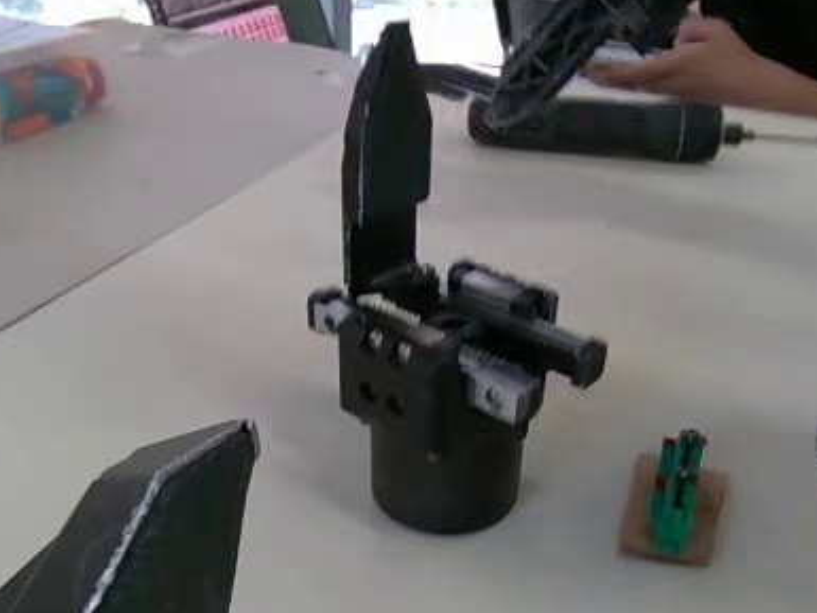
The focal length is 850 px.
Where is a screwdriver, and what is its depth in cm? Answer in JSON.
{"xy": [661, 132], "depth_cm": 57.0}
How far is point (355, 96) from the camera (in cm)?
22.1
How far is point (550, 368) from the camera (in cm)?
24.0
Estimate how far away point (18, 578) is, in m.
0.067
